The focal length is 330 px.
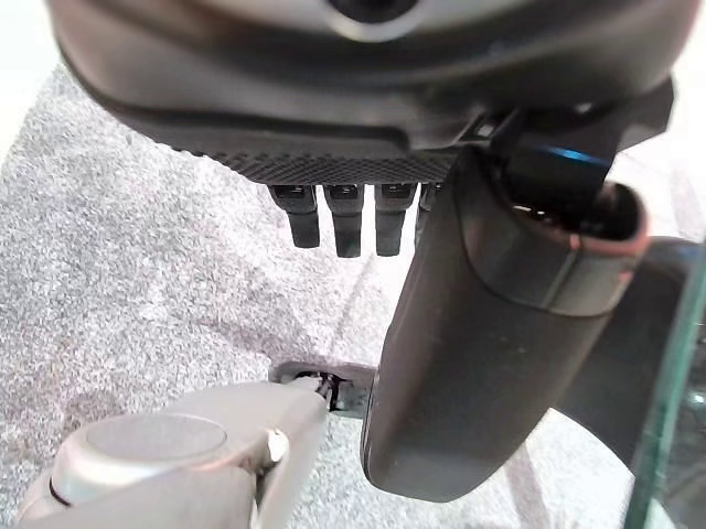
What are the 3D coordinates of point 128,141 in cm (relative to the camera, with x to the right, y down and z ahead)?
(-36.3, -21.3, 50.5)

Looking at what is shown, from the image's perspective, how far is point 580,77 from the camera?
46 mm

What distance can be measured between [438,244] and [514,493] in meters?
0.61

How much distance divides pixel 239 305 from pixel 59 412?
0.820ft

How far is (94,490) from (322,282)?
370 mm

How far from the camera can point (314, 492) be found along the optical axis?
447 millimetres

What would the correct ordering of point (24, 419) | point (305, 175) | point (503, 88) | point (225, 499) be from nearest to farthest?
1. point (503, 88)
2. point (305, 175)
3. point (225, 499)
4. point (24, 419)

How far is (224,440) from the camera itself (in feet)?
0.66

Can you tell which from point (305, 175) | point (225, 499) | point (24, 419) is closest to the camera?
point (305, 175)

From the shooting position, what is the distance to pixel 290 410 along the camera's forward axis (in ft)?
0.87

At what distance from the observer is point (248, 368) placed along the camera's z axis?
18.41 inches

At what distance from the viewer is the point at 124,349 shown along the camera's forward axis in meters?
0.45

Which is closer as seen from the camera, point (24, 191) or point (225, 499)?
point (225, 499)

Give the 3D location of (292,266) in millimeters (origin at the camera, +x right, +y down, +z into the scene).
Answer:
(-114, -23, 503)

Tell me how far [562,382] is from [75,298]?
1.912 feet

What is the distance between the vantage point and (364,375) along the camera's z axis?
19.13 inches

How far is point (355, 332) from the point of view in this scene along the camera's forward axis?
49.8 centimetres

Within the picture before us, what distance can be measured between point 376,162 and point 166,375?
483mm

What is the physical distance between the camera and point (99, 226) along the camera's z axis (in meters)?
0.48

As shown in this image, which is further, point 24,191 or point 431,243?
point 24,191

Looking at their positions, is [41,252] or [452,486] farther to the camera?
[41,252]

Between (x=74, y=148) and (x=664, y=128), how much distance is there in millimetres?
674

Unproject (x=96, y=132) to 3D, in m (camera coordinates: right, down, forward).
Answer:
(-0.409, -0.225, 0.500)
